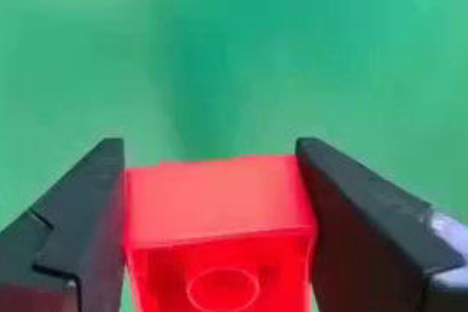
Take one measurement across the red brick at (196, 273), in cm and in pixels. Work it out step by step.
Real size ≈ 2.8 cm
Edges: (132, 273), (309, 273)
Size in pixels = 309 − 132 = 177 px
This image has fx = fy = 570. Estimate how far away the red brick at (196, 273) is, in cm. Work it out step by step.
Depth = focal length × real size / size in pixels = 570 × 2.8 / 177 = 9.0 cm
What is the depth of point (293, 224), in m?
0.088
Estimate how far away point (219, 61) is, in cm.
17.3
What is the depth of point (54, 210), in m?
0.075
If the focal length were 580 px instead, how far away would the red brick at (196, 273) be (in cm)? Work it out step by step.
Depth = focal length × real size / size in pixels = 580 × 2.8 / 177 = 9.2 cm
